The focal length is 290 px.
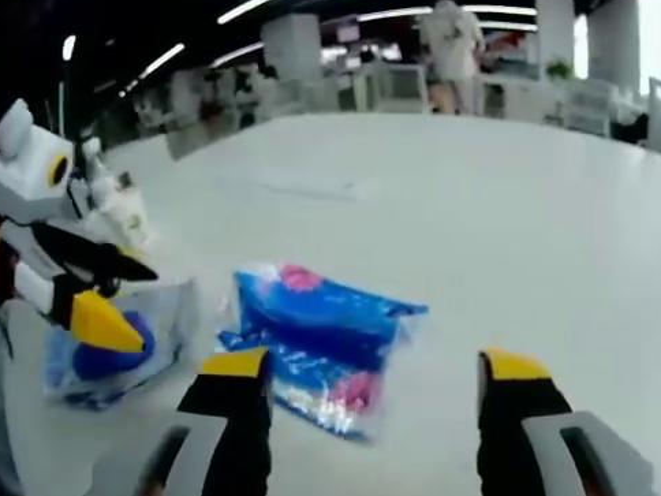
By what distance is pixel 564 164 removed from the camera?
374mm

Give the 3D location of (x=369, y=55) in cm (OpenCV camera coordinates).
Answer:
(39.5, -227.4, 286.1)

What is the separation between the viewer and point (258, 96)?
9.838 feet

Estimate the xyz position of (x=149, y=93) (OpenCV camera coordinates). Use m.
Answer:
(-3.265, -2.537, 3.780)

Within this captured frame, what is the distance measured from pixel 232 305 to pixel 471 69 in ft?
8.333

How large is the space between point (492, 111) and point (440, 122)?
2.398 m

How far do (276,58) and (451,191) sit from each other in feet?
16.883

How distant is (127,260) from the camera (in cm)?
21.2

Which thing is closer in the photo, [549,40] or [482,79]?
[482,79]

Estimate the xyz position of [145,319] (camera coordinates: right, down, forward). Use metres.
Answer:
(-0.178, 0.070, 0.230)

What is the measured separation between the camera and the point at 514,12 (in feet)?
9.356

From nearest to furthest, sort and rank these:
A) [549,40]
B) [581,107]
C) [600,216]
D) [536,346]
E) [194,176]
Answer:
[536,346]
[600,216]
[194,176]
[581,107]
[549,40]

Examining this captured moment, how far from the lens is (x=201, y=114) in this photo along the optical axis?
440.4 centimetres

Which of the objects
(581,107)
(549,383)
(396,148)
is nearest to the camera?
(549,383)

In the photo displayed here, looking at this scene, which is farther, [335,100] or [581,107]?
[335,100]

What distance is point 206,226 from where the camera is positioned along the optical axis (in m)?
0.385

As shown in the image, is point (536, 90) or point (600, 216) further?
point (536, 90)

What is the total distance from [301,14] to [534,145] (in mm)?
5088

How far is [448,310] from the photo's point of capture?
19.9cm

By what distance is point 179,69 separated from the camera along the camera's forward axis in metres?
3.911

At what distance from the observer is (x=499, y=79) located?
2.071 metres

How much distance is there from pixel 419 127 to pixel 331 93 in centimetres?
319.1

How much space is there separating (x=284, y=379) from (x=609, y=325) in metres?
0.243
